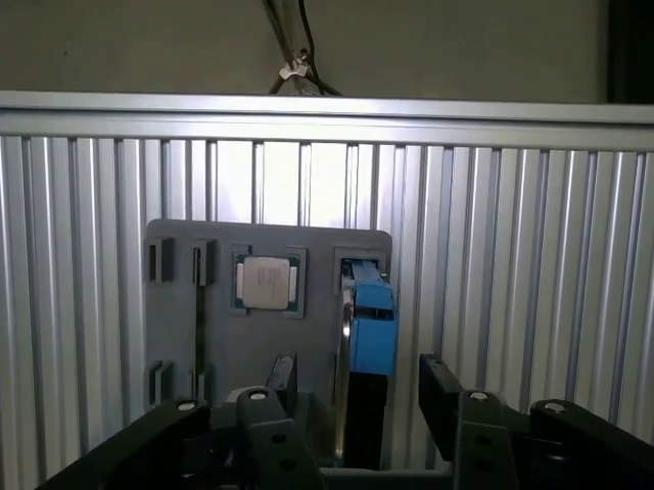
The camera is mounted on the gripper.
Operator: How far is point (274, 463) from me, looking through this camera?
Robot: approx. 0.079 metres
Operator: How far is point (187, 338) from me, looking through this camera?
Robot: approx. 0.346 metres
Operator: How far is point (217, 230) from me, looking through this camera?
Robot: approx. 0.334 metres
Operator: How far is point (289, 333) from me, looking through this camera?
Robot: approx. 0.343 metres
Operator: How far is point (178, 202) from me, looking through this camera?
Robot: approx. 0.341 metres
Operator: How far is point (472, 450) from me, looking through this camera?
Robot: approx. 0.083 metres
